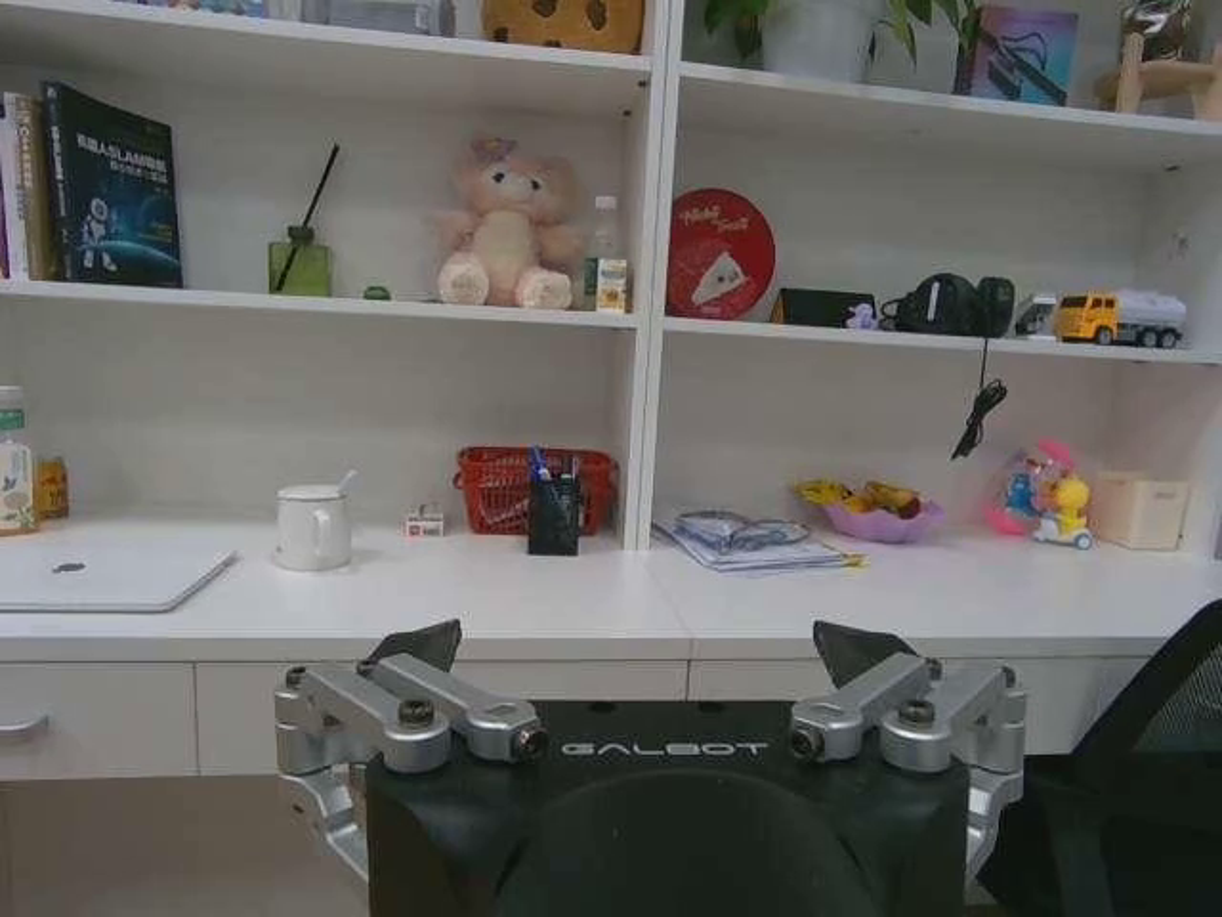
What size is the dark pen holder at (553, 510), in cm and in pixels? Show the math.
Actual size ≈ 10.8 cm
Edge pixels: (553, 480), (553, 554)
Size in pixels = 554 − 480 = 74 px
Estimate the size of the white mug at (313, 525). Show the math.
Actual size ≈ 10.6 cm
Edge pixels: (313, 486), (313, 570)
Size in pixels = 570 − 486 = 84 px
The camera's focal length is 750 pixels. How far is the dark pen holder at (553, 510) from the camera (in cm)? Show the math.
Distance from the camera = focal length × actual size ÷ size in pixels = 750 × 10.8 ÷ 74 = 109.5 cm
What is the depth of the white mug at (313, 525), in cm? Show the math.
Distance from the camera = focal length × actual size ÷ size in pixels = 750 × 10.6 ÷ 84 = 94.6 cm
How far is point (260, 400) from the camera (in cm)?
124.4
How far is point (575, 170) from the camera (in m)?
1.244
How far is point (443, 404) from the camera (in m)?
1.284
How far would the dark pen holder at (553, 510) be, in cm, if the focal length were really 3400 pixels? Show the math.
Distance from the camera = focal length × actual size ÷ size in pixels = 3400 × 10.8 ÷ 74 = 496.2 cm
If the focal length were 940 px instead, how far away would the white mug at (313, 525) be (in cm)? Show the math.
Distance from the camera = focal length × actual size ÷ size in pixels = 940 × 10.6 ÷ 84 = 118.6 cm
